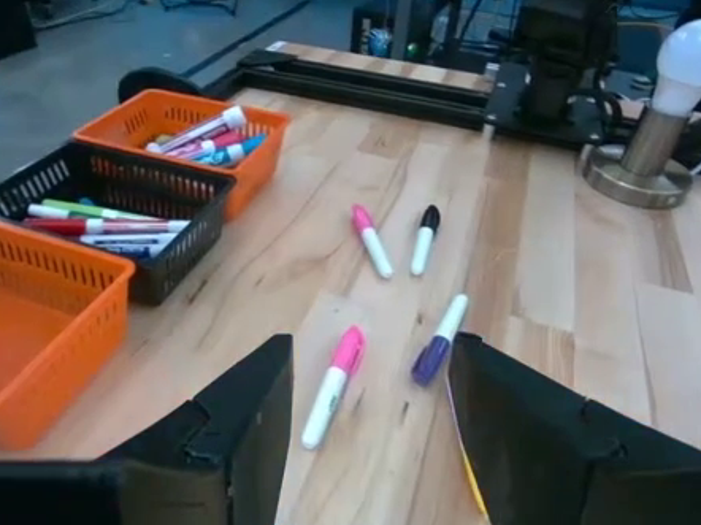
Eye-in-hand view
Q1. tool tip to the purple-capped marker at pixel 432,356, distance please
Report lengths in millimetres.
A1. Approximately 214 mm.

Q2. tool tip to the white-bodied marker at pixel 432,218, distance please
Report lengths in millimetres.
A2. Approximately 332 mm.

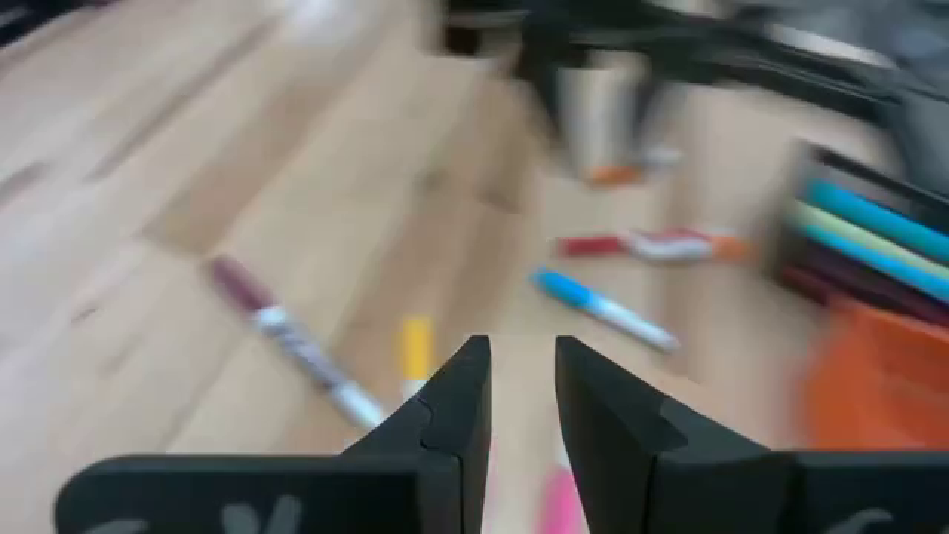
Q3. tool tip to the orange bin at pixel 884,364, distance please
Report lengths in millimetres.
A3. Approximately 285 mm.

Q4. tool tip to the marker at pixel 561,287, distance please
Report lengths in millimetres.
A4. Approximately 187 mm.

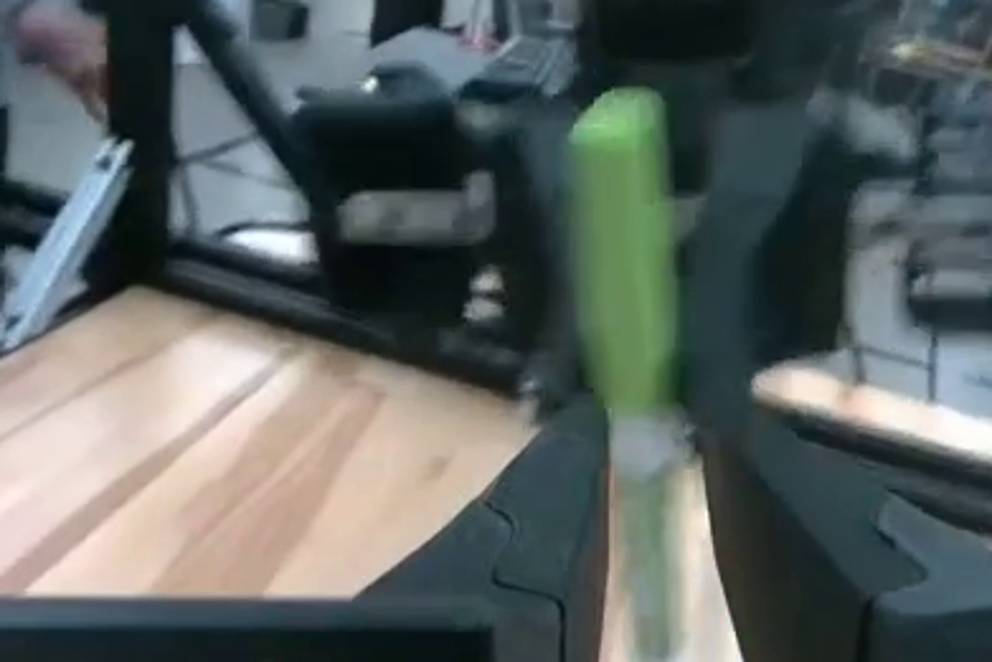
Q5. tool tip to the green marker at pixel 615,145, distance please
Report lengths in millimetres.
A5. Approximately 38 mm.

